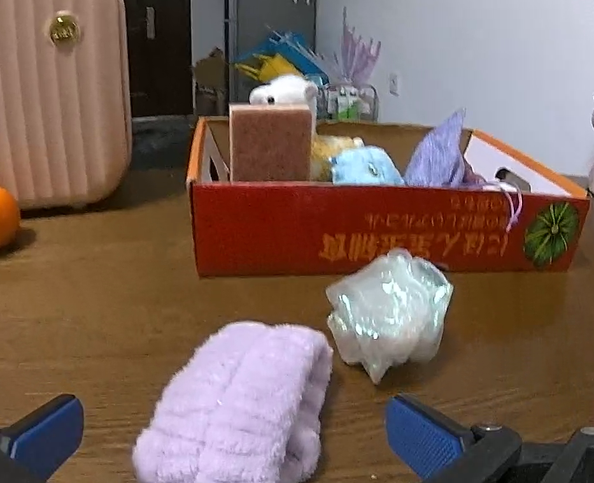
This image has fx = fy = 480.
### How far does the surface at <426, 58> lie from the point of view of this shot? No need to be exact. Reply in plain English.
Looks like 1.58 metres.

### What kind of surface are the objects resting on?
They are resting on a brown wooden surface.

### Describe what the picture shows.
A gripper with blue pads faces a fluffy lilac item and a crumpled, shiny translucent item, with an open red box of assorted things behind them and a pink ribbed case to the left.

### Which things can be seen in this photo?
In view are a red box holding a sponge and other soft items, a fluffy lilac item, a shiny translucent crumpled item, a ribbed pink case, part of an orange round object and two blue gripper pads.

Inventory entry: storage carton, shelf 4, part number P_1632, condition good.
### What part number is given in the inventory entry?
The part number given is P_1632.

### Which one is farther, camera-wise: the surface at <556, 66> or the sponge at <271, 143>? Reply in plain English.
My answer is the surface at <556, 66>.

